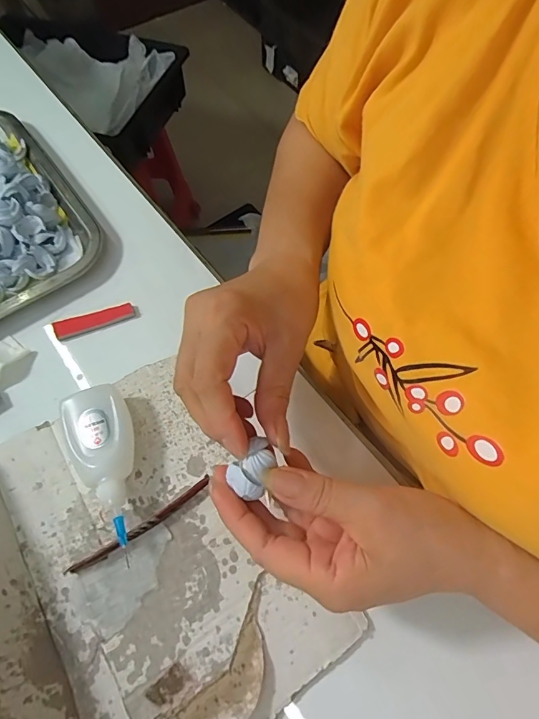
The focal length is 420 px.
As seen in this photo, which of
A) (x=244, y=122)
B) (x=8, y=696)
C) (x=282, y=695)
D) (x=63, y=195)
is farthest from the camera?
(x=244, y=122)

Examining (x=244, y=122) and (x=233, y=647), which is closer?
(x=233, y=647)

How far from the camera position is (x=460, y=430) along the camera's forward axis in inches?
7.46

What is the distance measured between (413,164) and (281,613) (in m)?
0.26

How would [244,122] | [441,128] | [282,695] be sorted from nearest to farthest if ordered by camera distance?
[441,128] → [282,695] → [244,122]

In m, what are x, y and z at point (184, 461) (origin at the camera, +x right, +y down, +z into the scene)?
(-0.060, 0.072, 0.298)

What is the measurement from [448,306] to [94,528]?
0.26 metres

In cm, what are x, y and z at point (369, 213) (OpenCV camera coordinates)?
(4.9, -7.2, 20.9)

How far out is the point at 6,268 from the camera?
363 millimetres

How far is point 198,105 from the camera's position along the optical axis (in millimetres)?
1518

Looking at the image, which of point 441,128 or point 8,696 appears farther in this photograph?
point 8,696

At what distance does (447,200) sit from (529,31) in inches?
2.52

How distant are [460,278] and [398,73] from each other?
110 mm

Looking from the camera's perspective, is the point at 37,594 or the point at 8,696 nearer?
the point at 8,696

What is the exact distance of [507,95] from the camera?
17.2 cm

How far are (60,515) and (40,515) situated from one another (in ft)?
0.04

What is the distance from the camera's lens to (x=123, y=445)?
11.01 inches

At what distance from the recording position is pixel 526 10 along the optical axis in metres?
0.16

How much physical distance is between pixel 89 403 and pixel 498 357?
246mm

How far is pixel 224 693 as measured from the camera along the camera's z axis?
0.24 metres

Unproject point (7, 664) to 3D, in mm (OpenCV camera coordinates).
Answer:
(-136, 158, 219)

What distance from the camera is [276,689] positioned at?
9.36 inches

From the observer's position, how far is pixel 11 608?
9.51 inches
